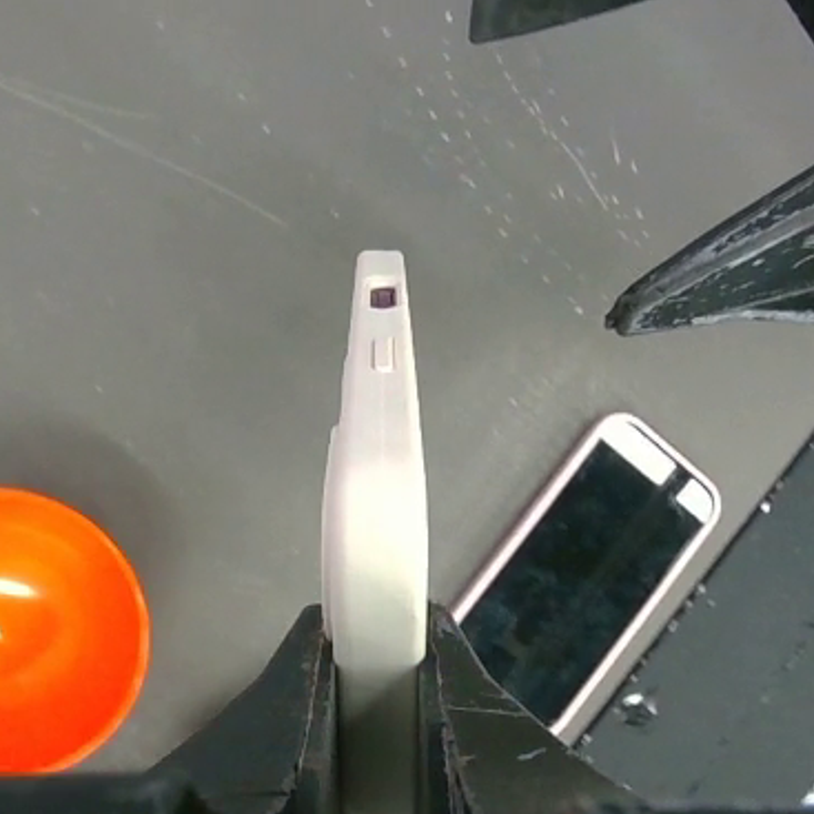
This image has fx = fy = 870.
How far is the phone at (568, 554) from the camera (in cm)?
43.5
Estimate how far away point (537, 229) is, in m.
0.41
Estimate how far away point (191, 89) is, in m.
0.38
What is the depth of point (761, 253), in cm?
15.8
